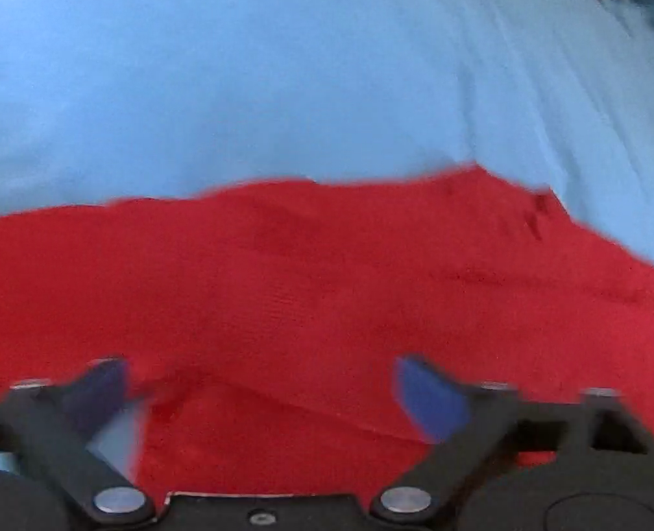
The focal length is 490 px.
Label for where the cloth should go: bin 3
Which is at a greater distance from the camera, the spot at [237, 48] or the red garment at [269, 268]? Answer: spot at [237, 48]
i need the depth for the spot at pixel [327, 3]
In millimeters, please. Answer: 548
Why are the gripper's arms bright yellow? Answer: The gripper's arms aren't yellow; they are black or dark grey.
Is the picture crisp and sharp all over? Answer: No, the picture is rather soft and blurry, with little fine detail showing.
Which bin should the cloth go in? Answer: The cloth should go in bin 3.
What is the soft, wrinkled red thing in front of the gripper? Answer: It is a piece of red fabric, possibly a garment.
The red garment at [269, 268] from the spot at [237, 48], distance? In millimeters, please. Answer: 270
